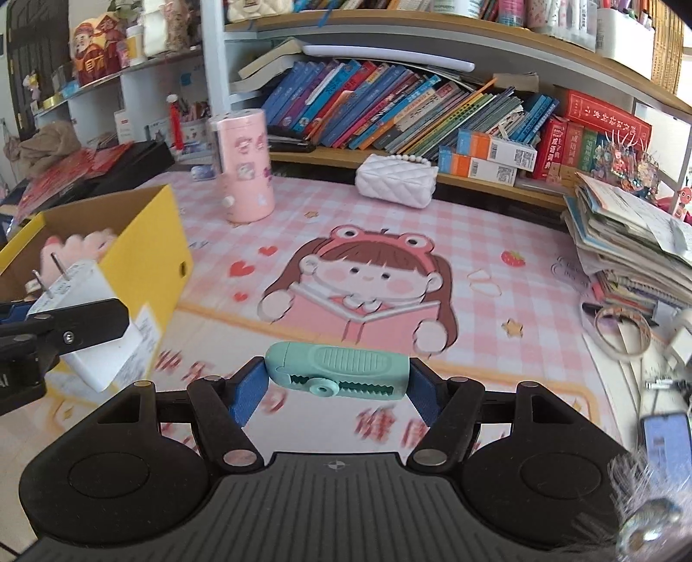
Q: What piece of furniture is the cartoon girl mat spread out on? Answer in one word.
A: Desk
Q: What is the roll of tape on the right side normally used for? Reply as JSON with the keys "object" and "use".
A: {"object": "roll of tape", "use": "sticking or sealing things together"}
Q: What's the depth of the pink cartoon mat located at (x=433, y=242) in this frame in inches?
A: roughly 16.8 in
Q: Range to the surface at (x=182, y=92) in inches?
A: roughly 33.4 in
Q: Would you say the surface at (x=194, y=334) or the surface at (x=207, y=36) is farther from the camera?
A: the surface at (x=207, y=36)
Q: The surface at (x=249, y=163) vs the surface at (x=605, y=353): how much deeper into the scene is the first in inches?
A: roughly 6.0 in
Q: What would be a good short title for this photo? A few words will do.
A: Gripper holding a green tool
